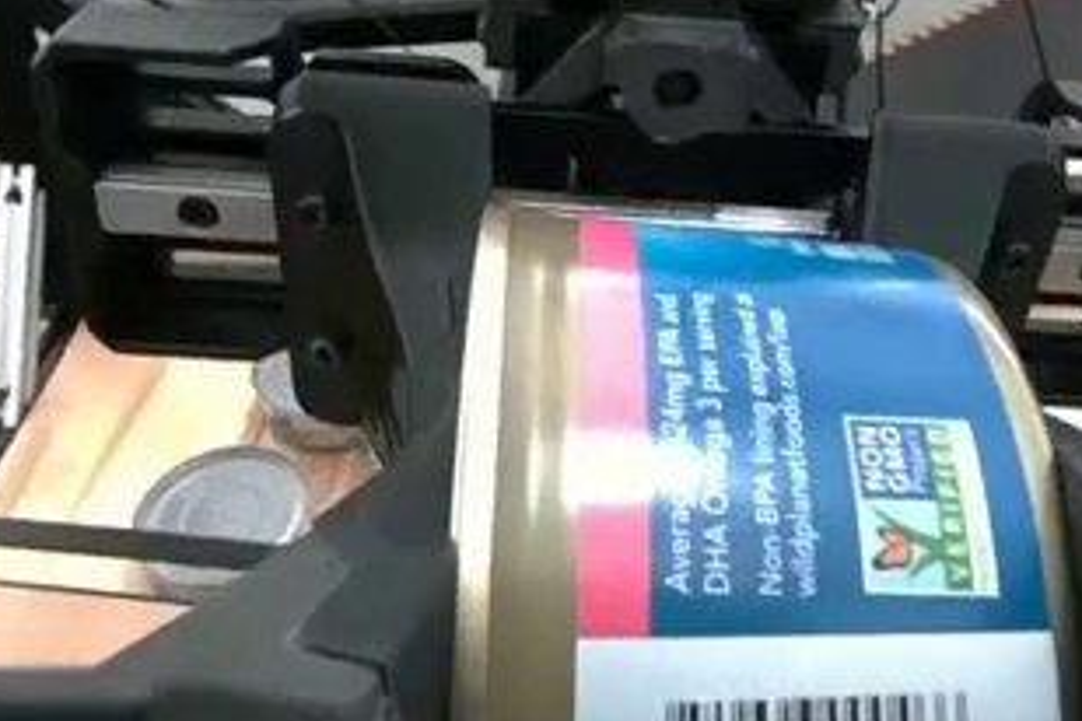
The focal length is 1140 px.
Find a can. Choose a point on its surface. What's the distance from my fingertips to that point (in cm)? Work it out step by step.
Where the fingertips would meet: pixel (750, 434), depth: about 10.9 cm
Can: pixel (758, 649), depth: about 7.4 cm
Forward = object depth - fingertip depth = 7.4 - 10.9 = -3.5 cm
Right of the fingertips: about -0.3 cm
Down from the fingertips: about 0.8 cm
Distance = sqrt(forward^2 + right^2 + down^2) = sqrt((-3.5)^2 + (-0.3)^2 + 0.8^2) = 3.6 cm
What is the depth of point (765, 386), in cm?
8.5
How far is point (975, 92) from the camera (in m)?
2.567
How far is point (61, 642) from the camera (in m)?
0.370
